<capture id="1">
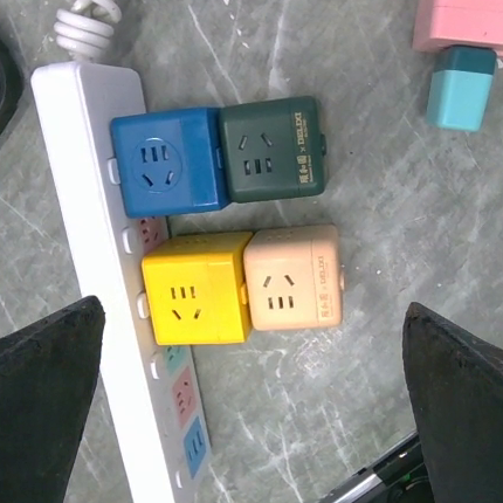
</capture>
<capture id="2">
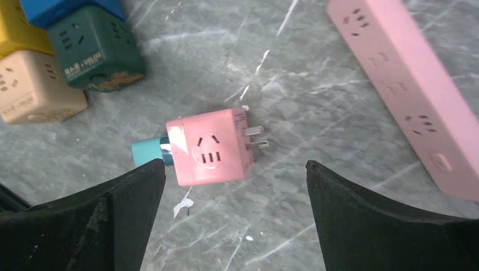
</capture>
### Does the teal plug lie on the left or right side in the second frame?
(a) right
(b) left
b

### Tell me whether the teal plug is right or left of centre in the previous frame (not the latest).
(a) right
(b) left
a

